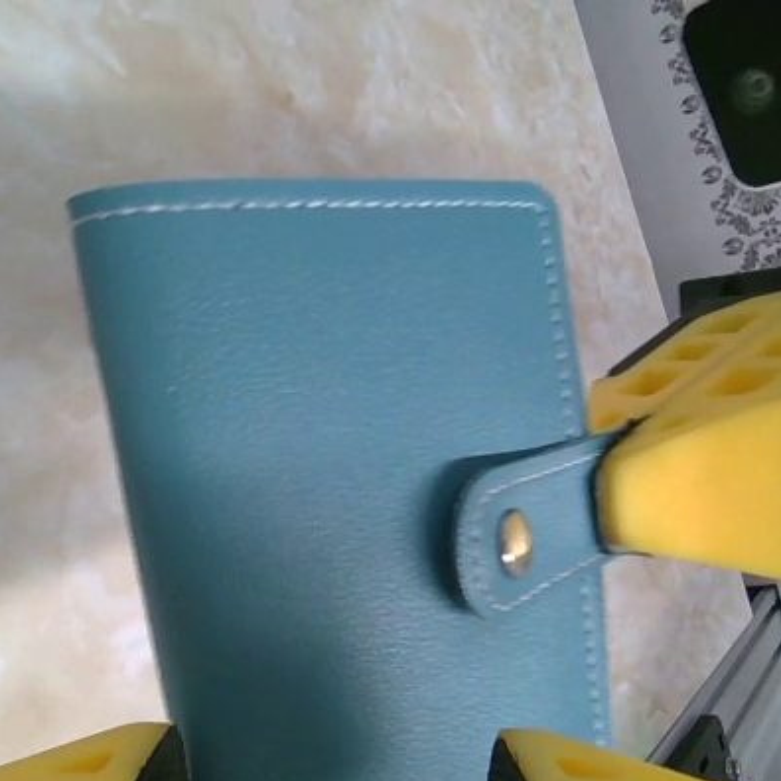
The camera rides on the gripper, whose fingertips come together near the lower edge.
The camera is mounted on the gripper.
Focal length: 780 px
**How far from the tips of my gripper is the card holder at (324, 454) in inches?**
1.5

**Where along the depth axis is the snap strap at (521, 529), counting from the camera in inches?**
4.5

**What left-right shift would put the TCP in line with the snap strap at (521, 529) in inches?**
right by 1.1

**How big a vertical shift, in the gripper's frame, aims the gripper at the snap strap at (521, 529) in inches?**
up by 0.6

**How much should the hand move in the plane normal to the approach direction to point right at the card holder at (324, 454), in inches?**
left by 0.1; up by 1.2

